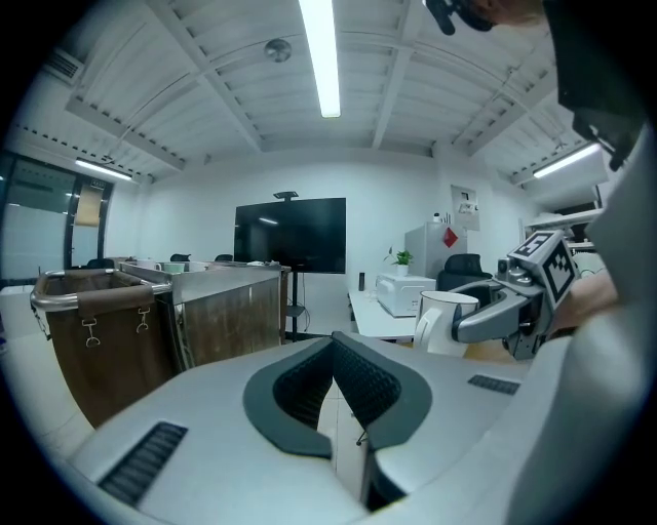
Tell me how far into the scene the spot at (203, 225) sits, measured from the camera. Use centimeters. ~201.0 centimeters
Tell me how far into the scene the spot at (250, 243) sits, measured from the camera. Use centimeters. ~152.0 centimeters
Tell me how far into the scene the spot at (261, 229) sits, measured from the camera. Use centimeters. ~149.6 centimeters
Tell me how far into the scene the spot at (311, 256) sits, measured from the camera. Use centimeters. ~141.9 centimeters
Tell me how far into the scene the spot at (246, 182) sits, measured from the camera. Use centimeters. ~197.5 centimeters
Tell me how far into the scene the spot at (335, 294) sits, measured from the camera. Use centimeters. ~190.5 centimeters
